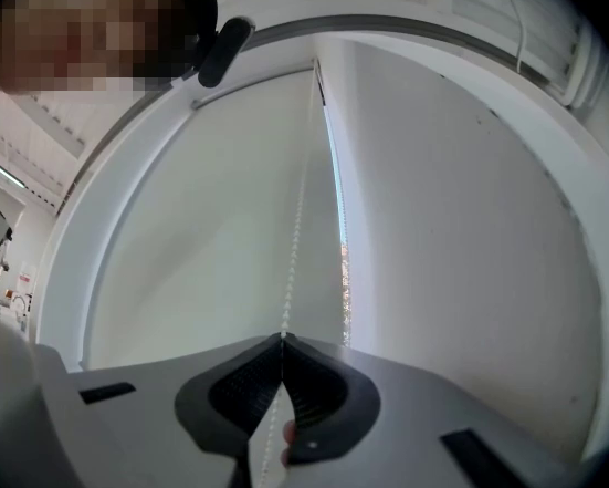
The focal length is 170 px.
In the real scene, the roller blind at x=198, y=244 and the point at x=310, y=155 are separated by 267 mm, point to point.
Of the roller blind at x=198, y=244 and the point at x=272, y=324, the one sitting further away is the roller blind at x=198, y=244.
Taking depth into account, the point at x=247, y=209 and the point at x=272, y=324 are 190 mm apart.
